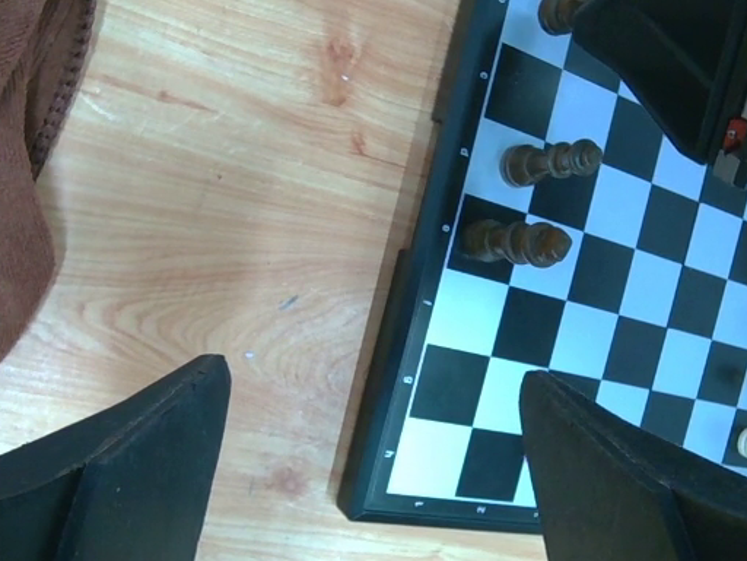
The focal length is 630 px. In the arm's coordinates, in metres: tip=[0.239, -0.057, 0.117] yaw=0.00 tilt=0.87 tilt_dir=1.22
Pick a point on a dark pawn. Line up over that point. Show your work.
Dark pawn: at (528, 244)
Where the gripper would land: (270, 325)
Offset right in the image ≈ 0.077 m
Offset up in the image ≈ 0.033 m
Image right, in the arm's axes = (cos(yaw), sin(yaw)) = (cos(0.00), sin(0.00)) = (1.000, 0.000)
Image up, in the arm's axes = (-sin(yaw), cos(yaw)) = (0.000, 1.000)
Move = offset right × image right + offset up × image up = 0.077 × (1.000, 0.000) + 0.033 × (0.000, 1.000) = (0.077, 0.033) m
Goal = tip + move = (0.239, -0.057) + (0.077, 0.033) = (0.316, -0.024) m
Length of the move = √(0.077² + 0.033²) = 0.084 m
Lined up to begin with (within 0.02 m)? 0.084 ≥ 0.02, so no
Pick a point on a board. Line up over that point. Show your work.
Board: at (639, 317)
Where the gripper would land: (270, 325)
Offset right in the image ≈ 0.174 m
Offset up in the image ≈ 0.001 m
Image right, in the arm's axes = (cos(yaw), sin(yaw)) = (cos(0.00), sin(0.00)) = (1.000, 0.000)
Image up, in the arm's axes = (-sin(yaw), cos(yaw)) = (0.000, 1.000)
Move = offset right × image right + offset up × image up = 0.174 × (1.000, 0.000) + 0.001 × (0.000, 1.000) = (0.174, 0.001) m
Goal = tip + move = (0.239, -0.057) + (0.174, 0.001) = (0.413, -0.056) m
Length of the move = √(0.174² + 0.001²) = 0.174 m
Lined up to begin with (within 0.02 m)? 0.174 ≥ 0.02, so no
